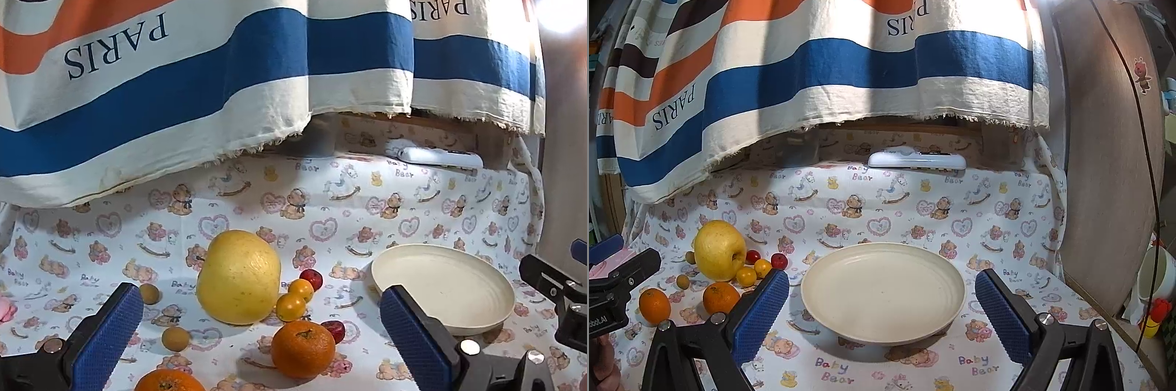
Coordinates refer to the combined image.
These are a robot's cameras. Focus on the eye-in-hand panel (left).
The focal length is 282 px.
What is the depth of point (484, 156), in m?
0.376
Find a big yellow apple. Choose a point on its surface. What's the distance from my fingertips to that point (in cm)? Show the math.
Where the fingertips would meet: at (258, 277), depth ≈ 13.1 cm
Big yellow apple: at (238, 277), depth ≈ 22.4 cm
Forward = object depth - fingertip depth = 22.4 - 13.1 = 9.3 cm
Right of the fingertips ≈ -1.6 cm
Down from the fingertips ≈ 2.5 cm
Total distance = sqrt(forward^2 + right^2 + down^2) = sqrt(9.3^2 + (-1.6)^2 + 2.5^2) = 9.8 cm
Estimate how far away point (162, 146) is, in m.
0.258
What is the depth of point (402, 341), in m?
0.081
